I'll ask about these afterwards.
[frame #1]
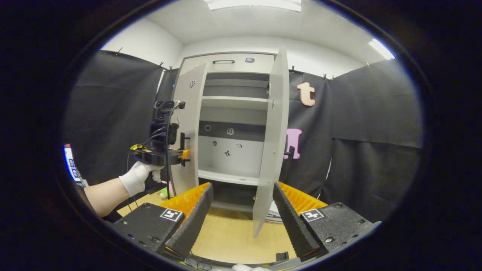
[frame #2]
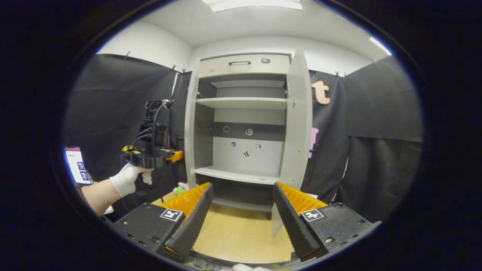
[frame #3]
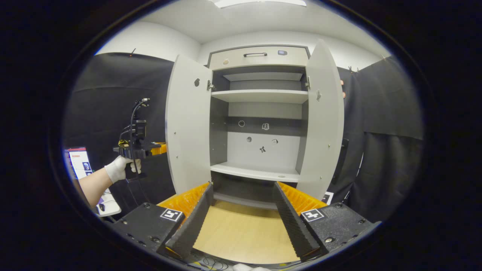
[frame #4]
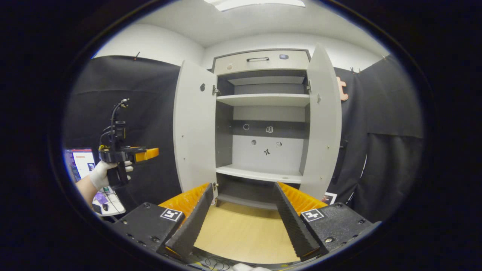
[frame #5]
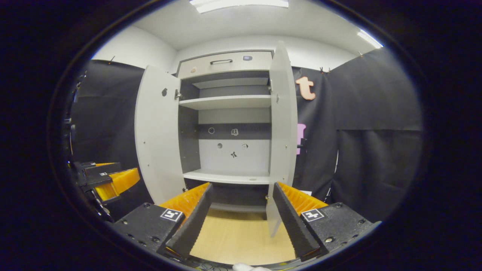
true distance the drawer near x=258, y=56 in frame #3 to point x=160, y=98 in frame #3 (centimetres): 94
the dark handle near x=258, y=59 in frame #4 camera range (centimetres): 51
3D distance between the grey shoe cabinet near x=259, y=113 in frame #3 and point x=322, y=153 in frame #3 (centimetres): 63
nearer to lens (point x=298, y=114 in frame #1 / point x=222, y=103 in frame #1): point x=222, y=103 in frame #1
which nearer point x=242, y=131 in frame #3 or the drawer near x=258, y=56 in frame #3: drawer near x=258, y=56 in frame #3
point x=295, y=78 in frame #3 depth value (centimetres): 64
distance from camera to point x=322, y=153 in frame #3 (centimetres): 29
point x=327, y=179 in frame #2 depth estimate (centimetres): 97
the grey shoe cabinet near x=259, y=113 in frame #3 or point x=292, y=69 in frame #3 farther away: grey shoe cabinet near x=259, y=113 in frame #3
